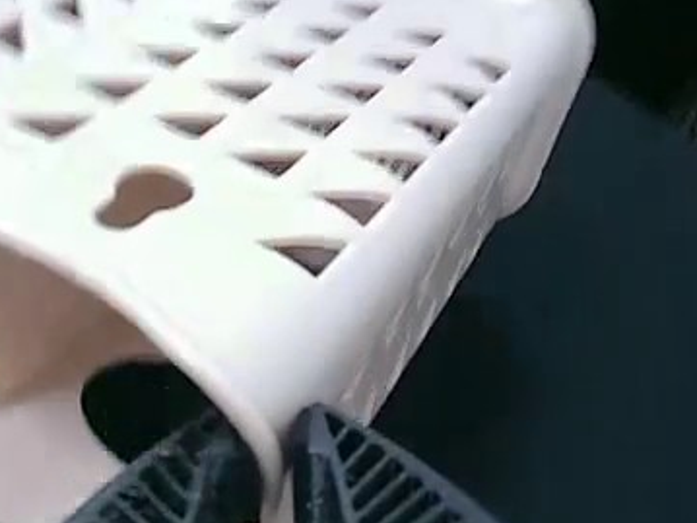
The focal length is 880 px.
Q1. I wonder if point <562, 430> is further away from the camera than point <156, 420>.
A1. yes

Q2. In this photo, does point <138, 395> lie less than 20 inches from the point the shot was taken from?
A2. yes

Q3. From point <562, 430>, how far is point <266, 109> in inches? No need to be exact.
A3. 5

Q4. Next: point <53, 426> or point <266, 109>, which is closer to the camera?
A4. point <266, 109>

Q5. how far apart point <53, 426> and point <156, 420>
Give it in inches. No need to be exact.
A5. 1

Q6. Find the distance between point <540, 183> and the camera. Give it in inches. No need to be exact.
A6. 13

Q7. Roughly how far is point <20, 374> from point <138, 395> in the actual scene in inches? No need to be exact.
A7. 1

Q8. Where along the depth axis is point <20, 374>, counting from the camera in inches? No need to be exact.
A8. 8

